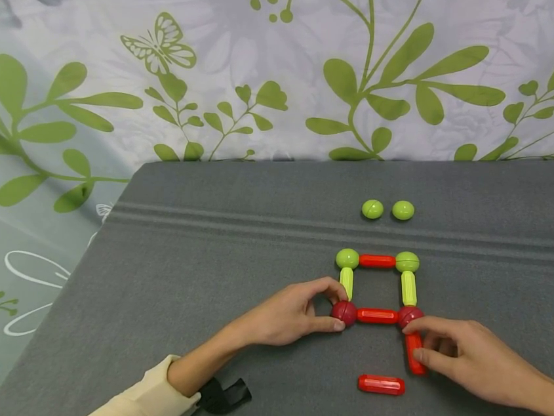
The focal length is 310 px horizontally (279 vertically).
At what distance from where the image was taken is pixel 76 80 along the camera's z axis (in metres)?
0.554

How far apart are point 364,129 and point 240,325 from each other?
0.407m

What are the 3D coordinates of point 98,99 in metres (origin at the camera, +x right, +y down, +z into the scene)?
(-0.313, -0.215, 0.601)

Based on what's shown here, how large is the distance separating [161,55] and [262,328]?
450 millimetres

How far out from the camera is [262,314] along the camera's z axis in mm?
352

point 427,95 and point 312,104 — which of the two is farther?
point 312,104

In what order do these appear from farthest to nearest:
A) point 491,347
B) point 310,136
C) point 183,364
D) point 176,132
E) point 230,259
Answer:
point 176,132 → point 310,136 → point 230,259 → point 183,364 → point 491,347

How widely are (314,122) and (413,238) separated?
0.283 meters

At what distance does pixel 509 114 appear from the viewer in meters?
0.444

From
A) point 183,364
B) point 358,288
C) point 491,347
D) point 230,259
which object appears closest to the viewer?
point 491,347

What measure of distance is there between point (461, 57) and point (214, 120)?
415 mm

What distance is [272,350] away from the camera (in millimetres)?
410

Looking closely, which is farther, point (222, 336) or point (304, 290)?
point (304, 290)

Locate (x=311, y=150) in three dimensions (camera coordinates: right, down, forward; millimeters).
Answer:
(69, -127, 610)

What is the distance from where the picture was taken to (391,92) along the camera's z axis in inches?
18.23

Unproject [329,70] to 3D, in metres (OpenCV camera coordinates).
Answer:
(0.079, -0.230, 0.456)

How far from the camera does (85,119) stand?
0.627 m

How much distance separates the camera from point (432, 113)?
474 mm

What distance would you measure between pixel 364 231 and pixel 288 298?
0.629 ft

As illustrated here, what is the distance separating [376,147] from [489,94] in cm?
20.6

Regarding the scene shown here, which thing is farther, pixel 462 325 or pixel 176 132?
pixel 176 132

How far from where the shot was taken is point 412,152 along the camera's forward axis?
1.827 ft

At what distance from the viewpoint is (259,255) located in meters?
0.501
